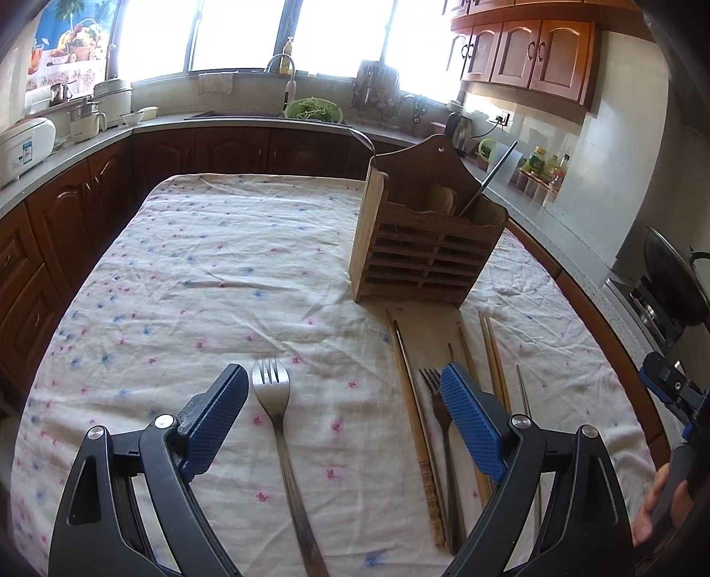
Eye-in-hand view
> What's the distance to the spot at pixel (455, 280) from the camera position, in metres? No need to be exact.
0.30
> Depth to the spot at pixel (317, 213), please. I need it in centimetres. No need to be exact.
44
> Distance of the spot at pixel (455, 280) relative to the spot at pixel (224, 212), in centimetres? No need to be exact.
35
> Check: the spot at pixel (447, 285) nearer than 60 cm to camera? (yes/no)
yes
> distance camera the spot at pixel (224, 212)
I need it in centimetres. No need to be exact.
40
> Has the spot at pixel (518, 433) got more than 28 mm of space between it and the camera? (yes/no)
yes
